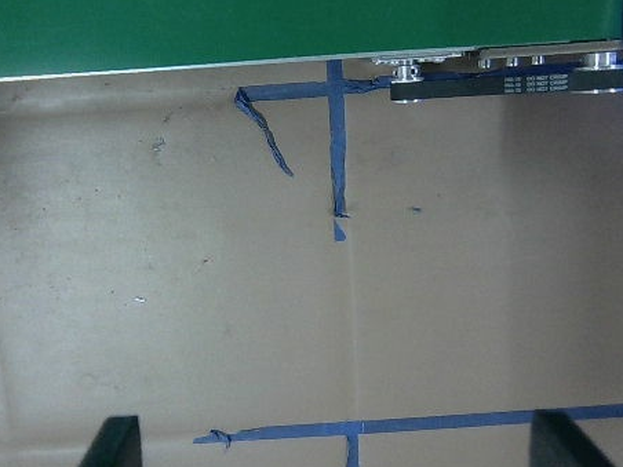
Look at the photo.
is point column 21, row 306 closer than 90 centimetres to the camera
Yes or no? yes
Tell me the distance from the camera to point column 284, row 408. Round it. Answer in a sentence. It's about 46 centimetres away.
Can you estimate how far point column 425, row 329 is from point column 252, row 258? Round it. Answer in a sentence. That's roughly 13 centimetres.
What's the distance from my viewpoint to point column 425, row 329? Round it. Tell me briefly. Looks like 45 centimetres.
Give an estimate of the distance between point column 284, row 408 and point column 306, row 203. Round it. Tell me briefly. 15 centimetres
